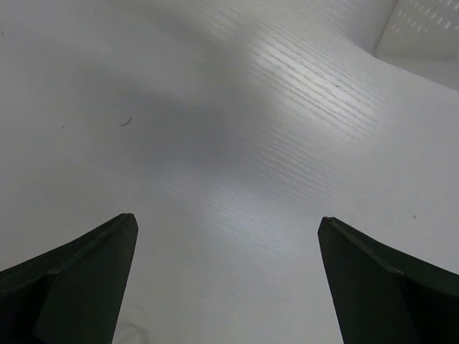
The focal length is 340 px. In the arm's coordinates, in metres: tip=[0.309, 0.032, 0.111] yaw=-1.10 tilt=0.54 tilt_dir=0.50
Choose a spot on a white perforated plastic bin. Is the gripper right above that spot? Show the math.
White perforated plastic bin: at (442, 35)
Spot straight below the gripper: (228, 152)
Gap right in the image ~ 0.107 m
Gap up in the image ~ 0.081 m
Image right, in the arm's axes = (cos(yaw), sin(yaw)) = (cos(-1.10), sin(-1.10)) = (0.454, -0.891)
Image up, in the arm's axes = (-sin(yaw), cos(yaw)) = (0.891, 0.454)
Move = gap right * image right + gap up * image up = 0.107 * (0.454, -0.891) + 0.081 * (0.891, 0.454) = (0.121, -0.059) m
New position = tip + move = (0.309, 0.032) + (0.121, -0.059) = (0.430, -0.027) m
Distance to move = sqrt(0.121**2 + (-0.059)**2) = 0.135 m
Lined up (within 0.02 m)? 0.135 >= 0.02, so no
